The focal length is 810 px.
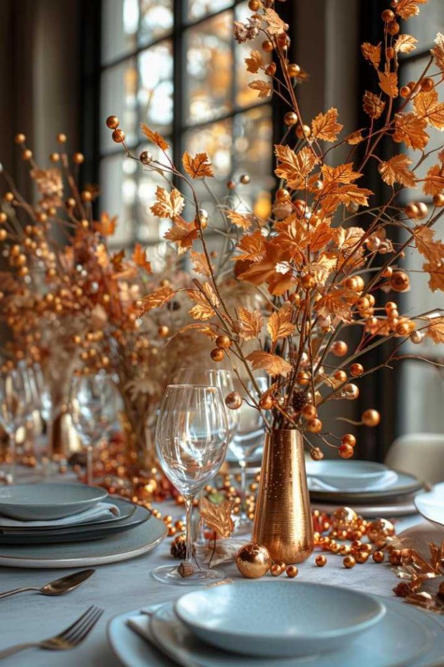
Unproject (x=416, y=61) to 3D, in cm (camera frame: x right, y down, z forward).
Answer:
(55, -77, 228)

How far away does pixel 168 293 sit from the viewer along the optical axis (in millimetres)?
878

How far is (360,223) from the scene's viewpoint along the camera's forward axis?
7.87 feet

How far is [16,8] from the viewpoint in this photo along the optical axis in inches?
174

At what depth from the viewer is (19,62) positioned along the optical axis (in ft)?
14.4

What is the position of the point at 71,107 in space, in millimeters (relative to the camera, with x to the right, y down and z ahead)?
(-790, -1191, 4242)

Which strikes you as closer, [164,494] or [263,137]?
[164,494]

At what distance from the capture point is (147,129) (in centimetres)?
82

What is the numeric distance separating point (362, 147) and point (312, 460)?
1.13m

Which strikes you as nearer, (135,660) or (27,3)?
(135,660)

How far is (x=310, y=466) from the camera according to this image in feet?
4.52

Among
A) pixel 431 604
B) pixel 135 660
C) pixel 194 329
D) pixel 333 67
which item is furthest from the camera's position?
pixel 333 67

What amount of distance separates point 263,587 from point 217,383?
423 mm

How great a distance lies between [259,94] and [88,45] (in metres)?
3.60

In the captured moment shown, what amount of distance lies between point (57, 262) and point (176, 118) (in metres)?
1.94

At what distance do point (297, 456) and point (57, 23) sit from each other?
3.80 metres

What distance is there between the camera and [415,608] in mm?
665

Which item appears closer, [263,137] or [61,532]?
[61,532]

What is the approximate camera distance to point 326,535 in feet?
3.58

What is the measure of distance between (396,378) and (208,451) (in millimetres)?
1605

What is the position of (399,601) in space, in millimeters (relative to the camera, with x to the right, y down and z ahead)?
(159, 240, 723)

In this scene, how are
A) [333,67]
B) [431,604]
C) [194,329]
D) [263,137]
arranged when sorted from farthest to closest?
[263,137]
[333,67]
[194,329]
[431,604]

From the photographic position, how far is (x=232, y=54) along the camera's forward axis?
3158 millimetres
